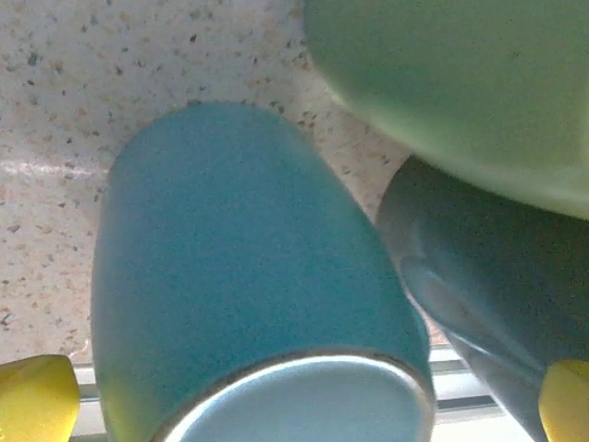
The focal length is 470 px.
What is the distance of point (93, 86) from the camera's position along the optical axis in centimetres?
14.2

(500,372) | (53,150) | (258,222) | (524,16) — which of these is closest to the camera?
(524,16)

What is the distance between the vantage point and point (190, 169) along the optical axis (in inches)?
4.53

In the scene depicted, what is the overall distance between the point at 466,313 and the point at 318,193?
0.07 m

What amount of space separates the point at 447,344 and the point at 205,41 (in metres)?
0.19

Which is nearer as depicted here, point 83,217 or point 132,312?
point 132,312

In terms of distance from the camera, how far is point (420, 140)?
0.11 meters

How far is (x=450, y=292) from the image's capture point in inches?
5.83

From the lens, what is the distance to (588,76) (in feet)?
0.22

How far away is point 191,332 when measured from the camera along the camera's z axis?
79mm

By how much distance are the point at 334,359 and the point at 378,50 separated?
2.84 inches

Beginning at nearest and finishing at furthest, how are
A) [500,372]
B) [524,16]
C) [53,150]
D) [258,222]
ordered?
[524,16] < [258,222] < [500,372] < [53,150]

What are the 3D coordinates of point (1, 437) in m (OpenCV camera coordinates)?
(-0.046, 0.034, 0.074)

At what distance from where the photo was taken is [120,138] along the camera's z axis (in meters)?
0.15

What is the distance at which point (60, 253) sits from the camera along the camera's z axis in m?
0.17

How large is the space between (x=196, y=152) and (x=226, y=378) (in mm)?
66

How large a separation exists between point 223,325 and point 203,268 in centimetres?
1.4

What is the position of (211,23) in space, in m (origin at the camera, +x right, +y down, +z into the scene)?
(-0.025, -0.061, 0.143)

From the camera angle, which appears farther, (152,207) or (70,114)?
(70,114)

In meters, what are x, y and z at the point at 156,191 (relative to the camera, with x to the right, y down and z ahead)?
(-0.033, -0.007, 0.112)

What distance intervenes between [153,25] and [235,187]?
0.07 meters

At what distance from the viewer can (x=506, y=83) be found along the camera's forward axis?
0.259 feet
